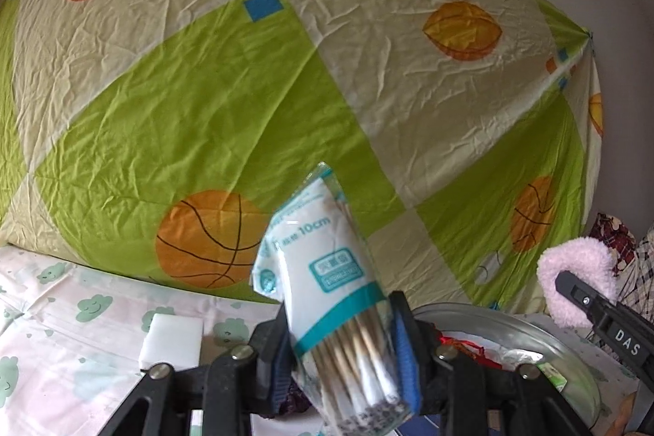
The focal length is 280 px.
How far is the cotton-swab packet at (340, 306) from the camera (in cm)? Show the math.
Real size ≈ 3.8 cm
Edge pixels: (289, 326), (382, 291)
Size in the image = √((382 − 289)² + (326 − 291)²) = 99 px
Distance from the camera = focal length × real size / size in the image = 280 × 3.8 / 99 = 10.7 cm
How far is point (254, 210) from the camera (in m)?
0.315
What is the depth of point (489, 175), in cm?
41.9
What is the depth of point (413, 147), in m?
0.351
